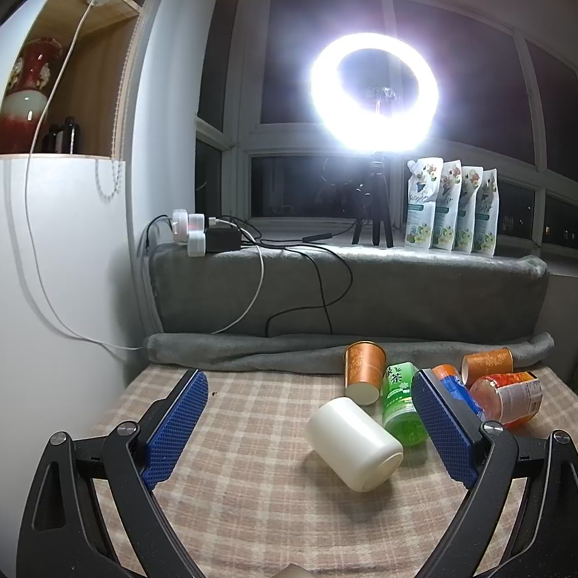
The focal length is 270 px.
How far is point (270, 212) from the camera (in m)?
1.217
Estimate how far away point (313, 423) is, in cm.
27.8
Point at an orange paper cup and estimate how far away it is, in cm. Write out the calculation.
Location: (365, 360)
Endpoints: (344, 373), (383, 373)
Apparent size = 383 - 344 = 39 px
Physical size ≈ 5.8 cm
Depth = focal length * physical size / apparent size = 270 * 5.8 / 39 = 40.2 cm
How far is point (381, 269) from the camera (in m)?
0.448
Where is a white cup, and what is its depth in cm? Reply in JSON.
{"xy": [355, 446], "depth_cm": 23.5}
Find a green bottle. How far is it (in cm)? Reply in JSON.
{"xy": [399, 418], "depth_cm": 28.5}
